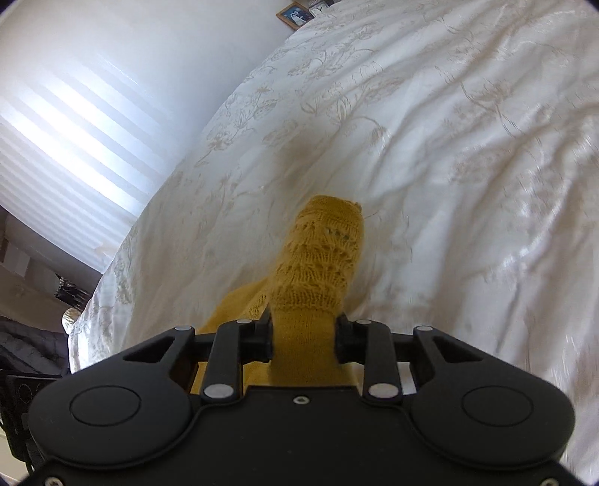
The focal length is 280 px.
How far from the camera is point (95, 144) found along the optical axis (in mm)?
1052

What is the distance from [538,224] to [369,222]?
161mm

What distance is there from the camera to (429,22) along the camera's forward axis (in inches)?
12.73

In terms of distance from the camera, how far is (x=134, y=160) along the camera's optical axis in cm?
120.0

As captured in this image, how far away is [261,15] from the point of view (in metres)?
1.189

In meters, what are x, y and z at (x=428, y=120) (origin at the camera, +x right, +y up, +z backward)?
(0.141, 0.142, -0.269)

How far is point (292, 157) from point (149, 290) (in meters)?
0.382

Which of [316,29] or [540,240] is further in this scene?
[316,29]

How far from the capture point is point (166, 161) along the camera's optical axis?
51.06 inches

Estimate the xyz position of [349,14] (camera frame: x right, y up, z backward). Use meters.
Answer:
(0.129, 0.653, -0.576)

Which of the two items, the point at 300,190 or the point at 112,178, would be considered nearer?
the point at 300,190

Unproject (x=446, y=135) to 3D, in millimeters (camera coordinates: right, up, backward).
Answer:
(150, 116, -249)

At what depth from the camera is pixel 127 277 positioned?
1.958ft

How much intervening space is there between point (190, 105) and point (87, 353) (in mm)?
1242

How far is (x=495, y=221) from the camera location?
0.183 metres

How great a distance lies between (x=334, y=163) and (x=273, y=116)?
0.239m

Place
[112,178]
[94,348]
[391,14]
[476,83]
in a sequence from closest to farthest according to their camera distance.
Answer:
[476,83] → [391,14] → [94,348] → [112,178]

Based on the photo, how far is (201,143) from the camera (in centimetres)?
67.2

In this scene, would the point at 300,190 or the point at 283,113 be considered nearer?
the point at 300,190

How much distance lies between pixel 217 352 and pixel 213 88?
5.078 ft

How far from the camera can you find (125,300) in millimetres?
564

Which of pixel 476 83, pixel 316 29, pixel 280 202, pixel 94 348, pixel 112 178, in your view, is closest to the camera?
pixel 476 83

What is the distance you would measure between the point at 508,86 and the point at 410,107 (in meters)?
0.130
